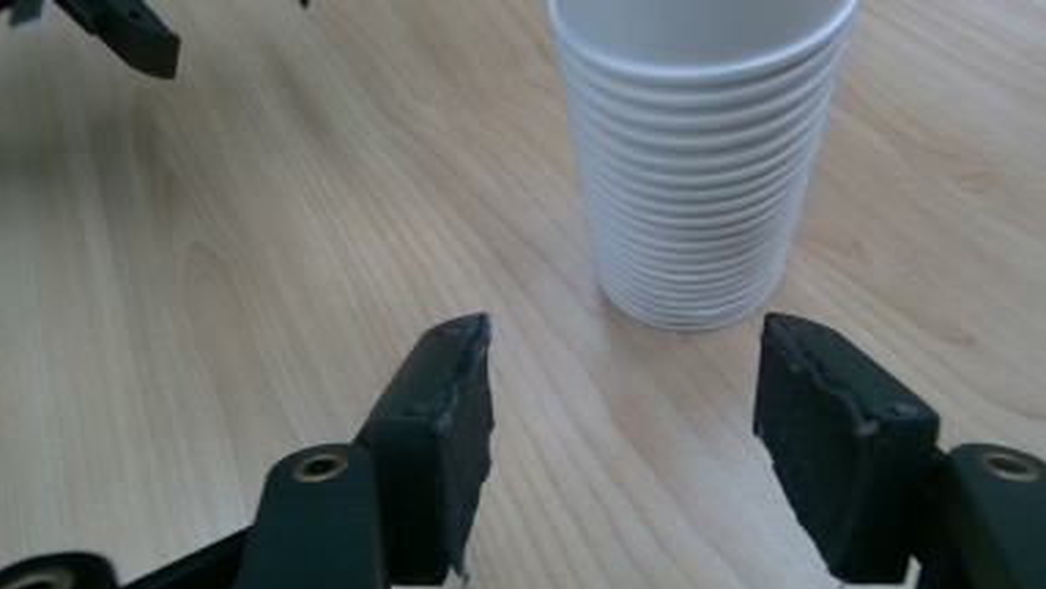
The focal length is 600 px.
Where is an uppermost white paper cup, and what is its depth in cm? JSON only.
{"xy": [680, 42], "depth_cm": 12.2}
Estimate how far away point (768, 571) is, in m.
0.173
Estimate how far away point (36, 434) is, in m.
0.234
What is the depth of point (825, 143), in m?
0.252
